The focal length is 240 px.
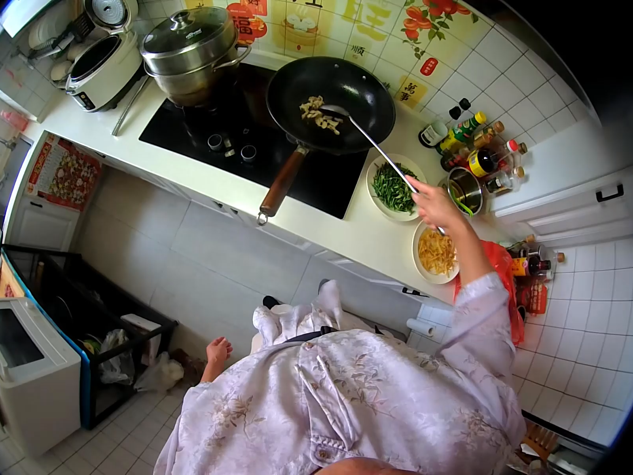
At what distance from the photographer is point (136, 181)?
3.791ft

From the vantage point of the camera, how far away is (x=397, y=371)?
0.234 metres

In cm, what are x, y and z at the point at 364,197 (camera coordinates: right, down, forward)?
(13.2, -10.9, 64.8)

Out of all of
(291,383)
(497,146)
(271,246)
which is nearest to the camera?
(291,383)

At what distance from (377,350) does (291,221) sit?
44.5cm

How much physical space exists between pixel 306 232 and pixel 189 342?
1090 millimetres

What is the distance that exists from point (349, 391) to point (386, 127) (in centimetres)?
62.7

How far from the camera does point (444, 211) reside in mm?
368

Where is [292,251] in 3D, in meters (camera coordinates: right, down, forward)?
(-0.125, 0.073, 1.290)

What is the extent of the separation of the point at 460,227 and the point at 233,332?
1.285 m

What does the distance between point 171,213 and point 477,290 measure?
1452 millimetres

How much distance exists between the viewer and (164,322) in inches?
46.00

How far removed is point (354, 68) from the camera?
0.569 metres

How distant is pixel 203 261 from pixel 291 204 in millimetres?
866

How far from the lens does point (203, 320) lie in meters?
1.240

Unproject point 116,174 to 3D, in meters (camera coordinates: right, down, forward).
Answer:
(-1.252, -0.419, 1.118)

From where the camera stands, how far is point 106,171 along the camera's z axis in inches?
42.92

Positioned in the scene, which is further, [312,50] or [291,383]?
[312,50]

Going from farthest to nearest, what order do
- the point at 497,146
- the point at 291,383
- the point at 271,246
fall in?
the point at 271,246 → the point at 497,146 → the point at 291,383

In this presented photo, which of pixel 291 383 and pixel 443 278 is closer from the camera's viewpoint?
pixel 291 383

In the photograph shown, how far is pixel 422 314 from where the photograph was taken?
1.314 meters

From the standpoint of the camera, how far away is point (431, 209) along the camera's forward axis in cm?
39.2
